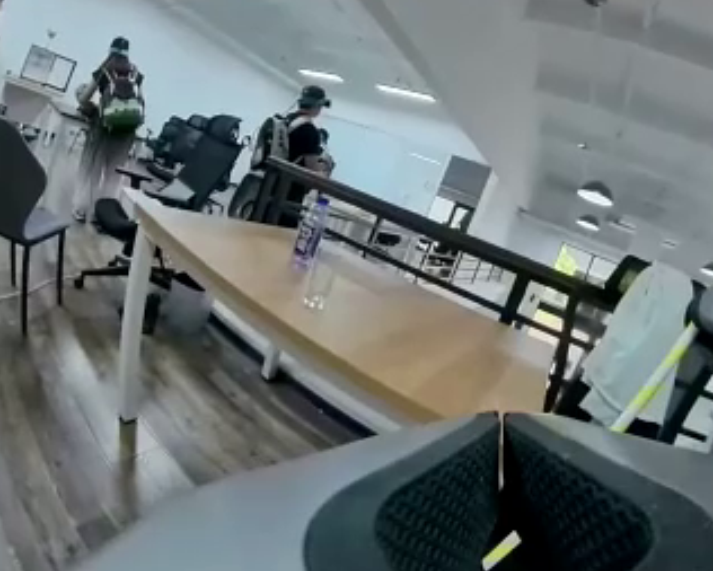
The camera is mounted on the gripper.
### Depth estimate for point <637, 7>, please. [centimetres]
about 192.3 cm

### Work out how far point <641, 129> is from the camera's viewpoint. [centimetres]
about 342.4 cm

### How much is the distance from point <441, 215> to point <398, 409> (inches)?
about 234.2 in

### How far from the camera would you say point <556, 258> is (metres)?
about 6.055 m

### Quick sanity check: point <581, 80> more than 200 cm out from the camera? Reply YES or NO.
YES

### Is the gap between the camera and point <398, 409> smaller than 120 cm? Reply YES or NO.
YES

